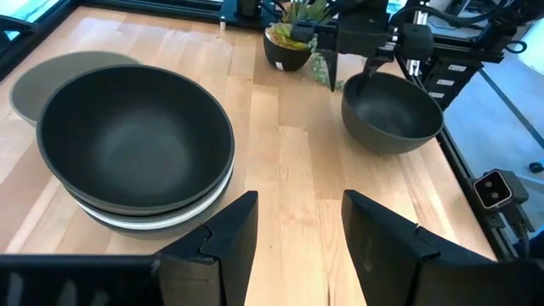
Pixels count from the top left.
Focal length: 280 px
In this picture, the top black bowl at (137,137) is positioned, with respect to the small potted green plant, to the left.
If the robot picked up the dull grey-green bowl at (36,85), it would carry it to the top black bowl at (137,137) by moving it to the right in the frame.
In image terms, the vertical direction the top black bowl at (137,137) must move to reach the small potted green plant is up.
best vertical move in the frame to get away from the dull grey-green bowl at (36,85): down
